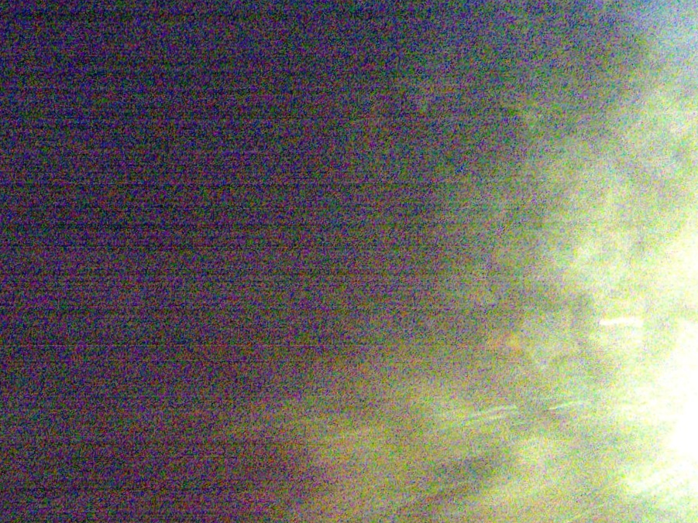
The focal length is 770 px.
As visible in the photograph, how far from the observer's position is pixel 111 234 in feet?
24.4

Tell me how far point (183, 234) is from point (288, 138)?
8.18 feet

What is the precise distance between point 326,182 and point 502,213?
5715 mm

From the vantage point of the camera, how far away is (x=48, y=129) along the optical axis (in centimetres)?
951

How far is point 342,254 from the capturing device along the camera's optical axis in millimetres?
8638

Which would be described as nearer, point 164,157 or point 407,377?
point 407,377

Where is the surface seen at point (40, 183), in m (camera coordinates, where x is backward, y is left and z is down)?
(-7.77, 3.25, -0.81)

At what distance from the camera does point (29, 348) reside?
5.01m

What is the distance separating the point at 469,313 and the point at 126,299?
4.66m

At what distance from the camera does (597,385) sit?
31.7 ft

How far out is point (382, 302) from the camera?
8604 mm

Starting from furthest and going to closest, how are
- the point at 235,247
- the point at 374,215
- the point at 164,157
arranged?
the point at 374,215 > the point at 164,157 > the point at 235,247

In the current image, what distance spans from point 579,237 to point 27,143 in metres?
10.8

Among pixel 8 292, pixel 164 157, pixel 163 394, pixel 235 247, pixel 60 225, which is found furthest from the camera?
pixel 164 157

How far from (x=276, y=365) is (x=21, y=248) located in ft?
7.96

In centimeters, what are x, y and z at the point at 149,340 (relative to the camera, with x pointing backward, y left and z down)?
(-592, 157, 60)

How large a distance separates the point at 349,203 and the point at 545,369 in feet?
9.86

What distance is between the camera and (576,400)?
868 cm

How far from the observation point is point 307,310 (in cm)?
744

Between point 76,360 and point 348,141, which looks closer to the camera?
point 76,360

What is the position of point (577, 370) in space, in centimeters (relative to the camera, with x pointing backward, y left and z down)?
(-945, -252, 121)

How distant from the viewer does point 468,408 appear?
7.54 meters
